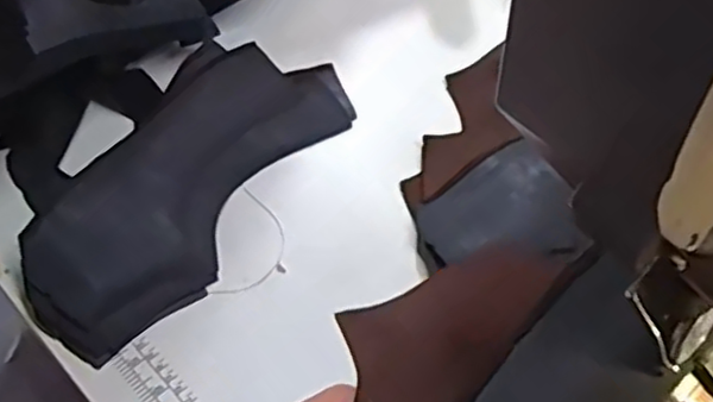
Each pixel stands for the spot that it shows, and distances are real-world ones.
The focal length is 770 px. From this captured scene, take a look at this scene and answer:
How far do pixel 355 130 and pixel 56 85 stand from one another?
0.233m

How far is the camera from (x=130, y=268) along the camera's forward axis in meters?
0.506

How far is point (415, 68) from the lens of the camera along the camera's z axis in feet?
2.105

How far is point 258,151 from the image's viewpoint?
58.0 centimetres

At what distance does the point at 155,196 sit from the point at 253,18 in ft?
0.704

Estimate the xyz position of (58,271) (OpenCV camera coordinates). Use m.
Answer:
(-0.193, 0.046, 0.492)

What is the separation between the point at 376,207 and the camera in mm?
561

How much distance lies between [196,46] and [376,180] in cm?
19.1

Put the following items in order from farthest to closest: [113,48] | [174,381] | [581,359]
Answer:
[113,48] → [174,381] → [581,359]

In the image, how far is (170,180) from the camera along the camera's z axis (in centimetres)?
54.3

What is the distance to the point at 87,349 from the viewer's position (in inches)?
19.08

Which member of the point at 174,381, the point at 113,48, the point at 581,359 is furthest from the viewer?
the point at 113,48

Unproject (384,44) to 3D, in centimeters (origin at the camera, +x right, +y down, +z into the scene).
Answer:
(2.4, -13.5, 66.0)

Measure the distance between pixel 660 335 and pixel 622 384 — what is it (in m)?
0.027

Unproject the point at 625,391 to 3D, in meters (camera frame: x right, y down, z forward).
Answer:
(0.104, 0.074, 0.300)

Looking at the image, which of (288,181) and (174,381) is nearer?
(174,381)

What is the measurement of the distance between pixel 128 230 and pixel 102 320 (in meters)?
0.064

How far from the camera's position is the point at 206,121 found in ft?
1.887

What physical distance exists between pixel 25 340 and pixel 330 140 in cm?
84.2

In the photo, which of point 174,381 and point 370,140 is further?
point 370,140

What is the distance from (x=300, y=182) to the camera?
57.5 centimetres

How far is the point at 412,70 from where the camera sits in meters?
0.640
